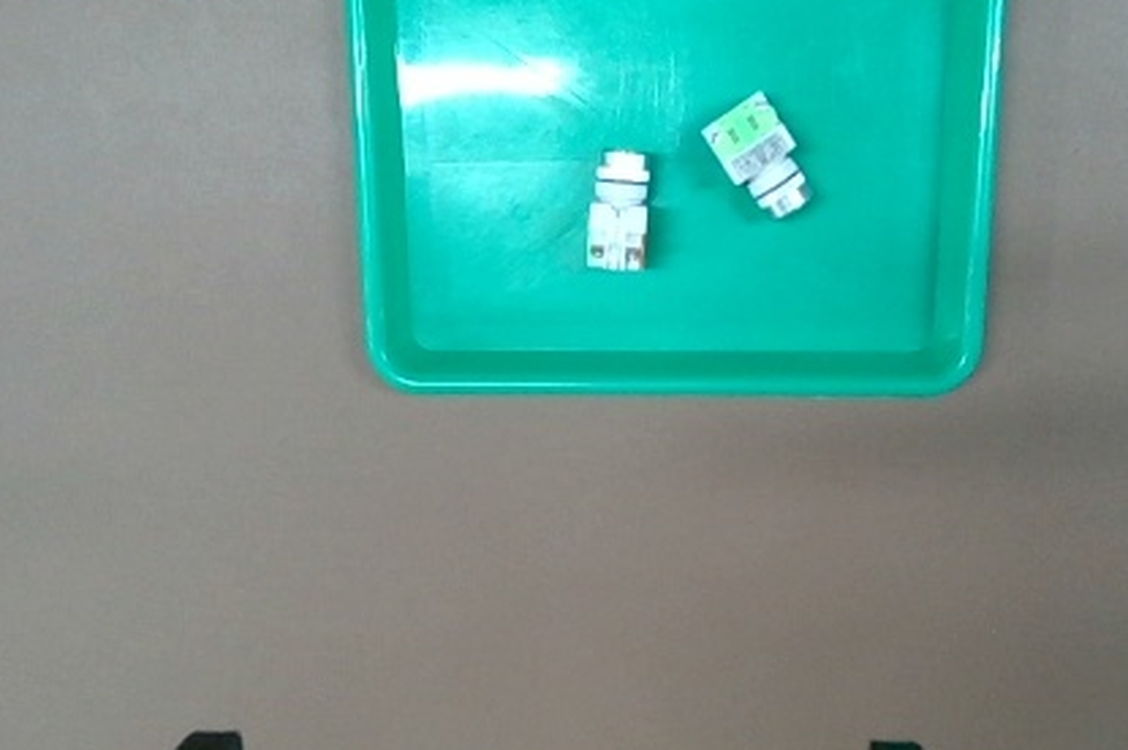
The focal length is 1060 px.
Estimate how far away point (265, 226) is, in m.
0.596
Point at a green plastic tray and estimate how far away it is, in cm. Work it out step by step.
Pixel: (525, 42)
Edge pixels: (360, 148), (993, 148)
Size in the image = 993 - 360 = 633 px
True size ≈ 33.4 cm
Depth = focal length × true size / size in the image = 1060 × 33.4 / 633 = 55.9 cm
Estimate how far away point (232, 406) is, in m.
0.621
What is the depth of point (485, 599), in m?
0.644
